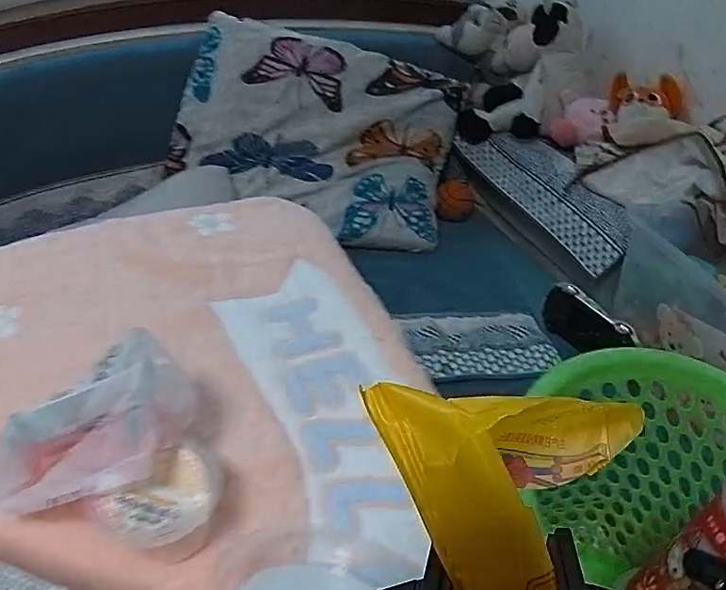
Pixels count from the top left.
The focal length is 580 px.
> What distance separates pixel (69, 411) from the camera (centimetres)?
I'd say 26.9 centimetres.
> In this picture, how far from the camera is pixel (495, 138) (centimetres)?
Looks like 124.8 centimetres.
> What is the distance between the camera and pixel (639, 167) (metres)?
The camera is 0.954 metres from pixel (639, 167).
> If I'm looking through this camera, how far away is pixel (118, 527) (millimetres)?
The depth is 234 millimetres.
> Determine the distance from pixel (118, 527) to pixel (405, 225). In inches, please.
About 36.7 inches, straight-line.
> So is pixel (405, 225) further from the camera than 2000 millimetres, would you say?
No
